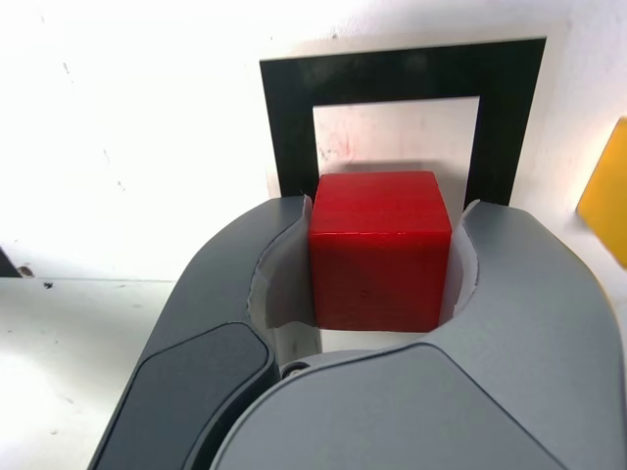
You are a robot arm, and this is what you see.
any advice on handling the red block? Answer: Grip it evenly on two opposite flat sides and lift it straight up before moving it.
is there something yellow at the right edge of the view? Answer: yes, partly in view
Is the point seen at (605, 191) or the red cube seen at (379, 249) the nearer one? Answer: The red cube, it seems.
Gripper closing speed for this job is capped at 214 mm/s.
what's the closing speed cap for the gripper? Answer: 214 mm/s
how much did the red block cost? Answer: can't tell from the photo
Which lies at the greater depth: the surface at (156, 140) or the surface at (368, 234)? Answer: It's the surface at (156, 140).
